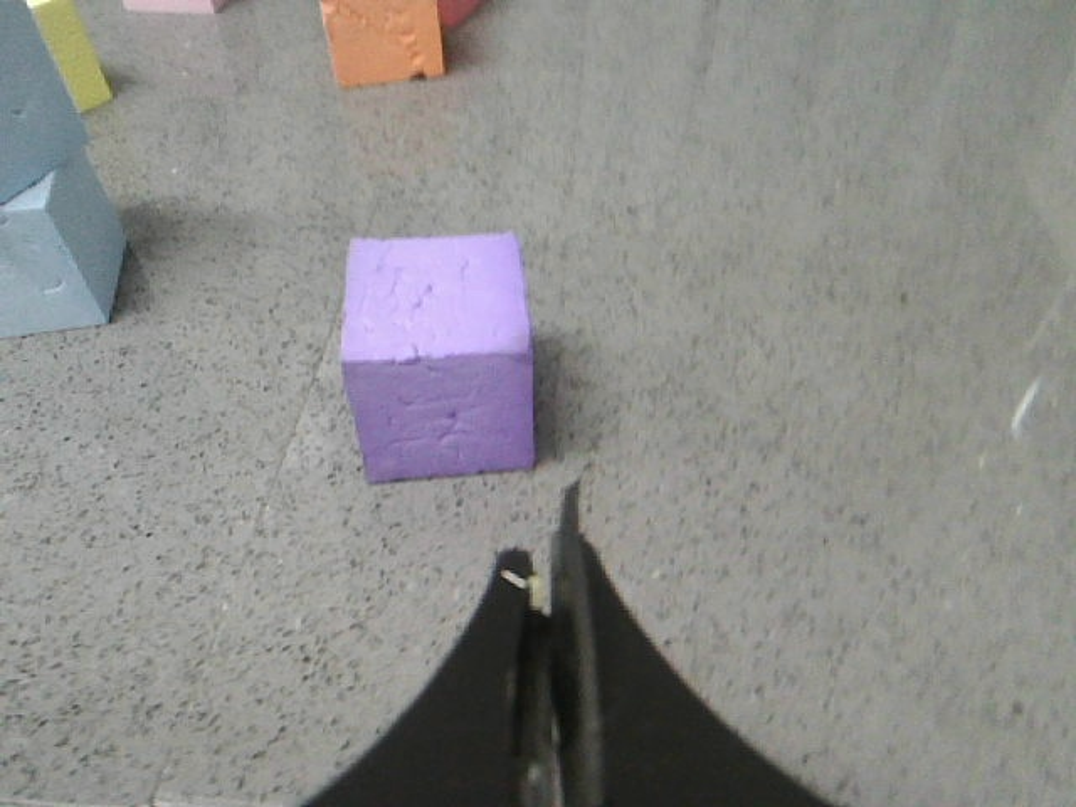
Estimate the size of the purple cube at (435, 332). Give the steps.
Physical size ≈ 8.2 cm
Edge pixels: (432, 238), (441, 475)
Size in the image = √((441 - 432)² + (475 - 238)²) = 237 px
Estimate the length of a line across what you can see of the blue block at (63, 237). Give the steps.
Physical size ≈ 6.5 cm
Edge pixels: (63, 165), (63, 328)
Size in the image = 328 - 165 = 163 px
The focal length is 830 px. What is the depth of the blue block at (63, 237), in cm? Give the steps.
Distance = focal length · physical size / size in the image = 830 · 6.5 / 163 = 33.1 cm
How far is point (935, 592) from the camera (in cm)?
25.8
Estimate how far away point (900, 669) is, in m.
0.240
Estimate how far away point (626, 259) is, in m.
0.374
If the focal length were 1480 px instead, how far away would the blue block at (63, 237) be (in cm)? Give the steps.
Distance = focal length · physical size / size in the image = 1480 · 6.5 / 163 = 59.0 cm
